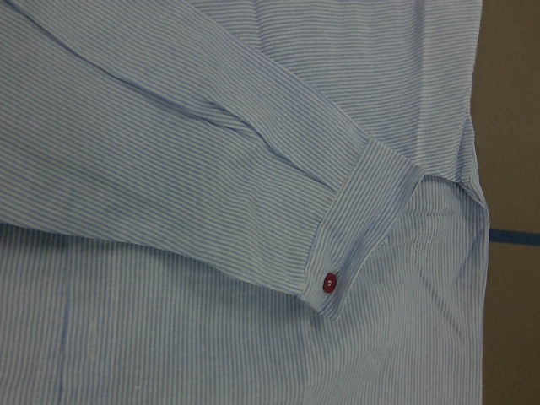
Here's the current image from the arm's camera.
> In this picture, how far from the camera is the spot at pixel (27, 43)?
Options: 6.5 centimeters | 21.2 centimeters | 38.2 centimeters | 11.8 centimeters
21.2 centimeters
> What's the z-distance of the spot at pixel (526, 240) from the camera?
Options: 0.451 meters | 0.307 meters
0.307 meters
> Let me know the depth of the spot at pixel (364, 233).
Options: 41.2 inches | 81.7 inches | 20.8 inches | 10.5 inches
10.5 inches
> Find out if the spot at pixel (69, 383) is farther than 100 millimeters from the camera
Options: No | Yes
Yes
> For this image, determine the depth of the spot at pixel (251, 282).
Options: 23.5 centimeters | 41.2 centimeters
23.5 centimeters
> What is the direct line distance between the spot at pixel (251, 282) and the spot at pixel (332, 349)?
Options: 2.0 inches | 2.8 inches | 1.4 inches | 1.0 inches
2.8 inches
